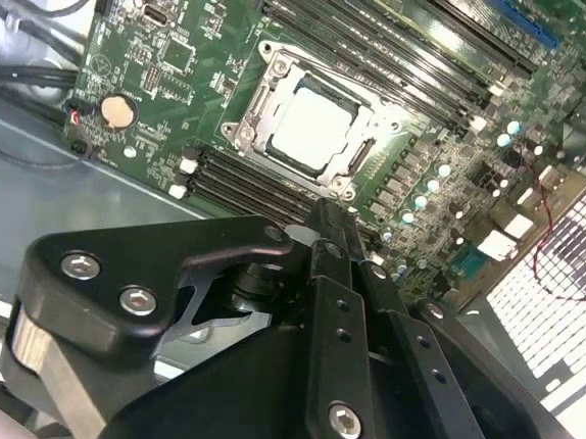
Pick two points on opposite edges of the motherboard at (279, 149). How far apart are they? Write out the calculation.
Actual span ≈ 31.6 cm
Edge pixels: (97, 149), (559, 149)
Apparent span = 559 - 97 = 462 px
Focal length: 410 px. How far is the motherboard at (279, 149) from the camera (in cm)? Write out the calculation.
Depth = focal length × actual span / apparent span = 410 × 31.6 / 462 = 28.0 cm
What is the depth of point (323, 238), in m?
0.13
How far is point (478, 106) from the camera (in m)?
0.25
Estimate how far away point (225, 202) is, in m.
0.29
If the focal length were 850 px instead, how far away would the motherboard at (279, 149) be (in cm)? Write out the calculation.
Depth = focal length × actual span / apparent span = 850 × 31.6 / 462 = 58.1 cm
